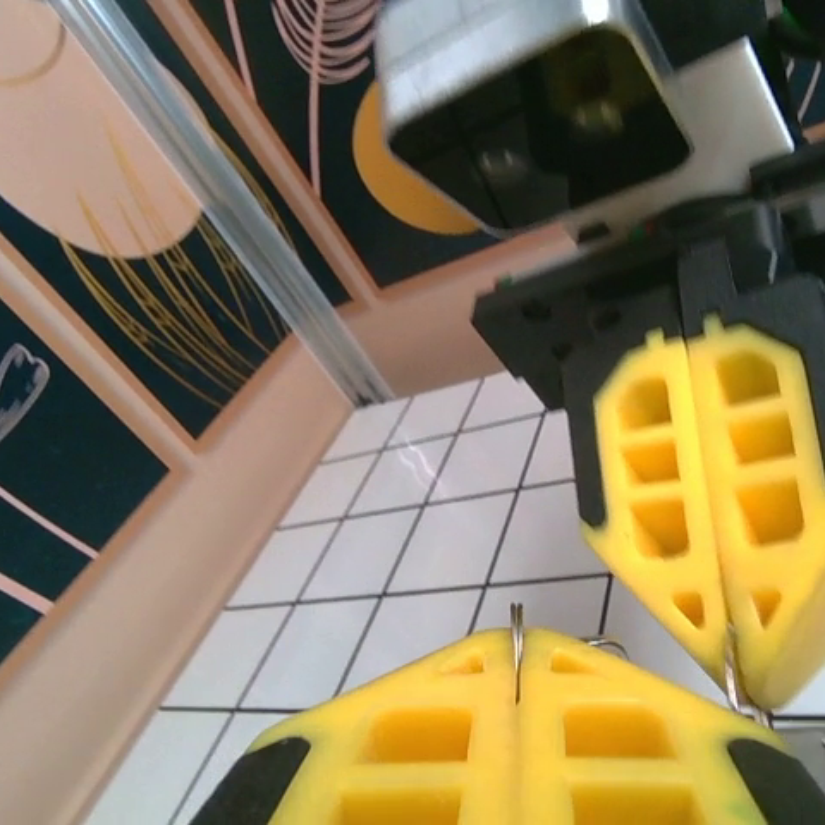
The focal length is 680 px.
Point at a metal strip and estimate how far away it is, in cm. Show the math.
Pixel: (205, 164)
Endpoints: (205, 209), (242, 181)
Apparent span = √((242 - 205)² + (209 - 181)²) = 46 px
Physical span ≈ 5.4 cm
Distance = focal length · physical span / apparent span = 680 · 5.4 / 46 = 79.8 cm
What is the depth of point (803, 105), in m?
0.583
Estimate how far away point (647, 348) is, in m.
0.132
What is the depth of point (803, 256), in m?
0.147
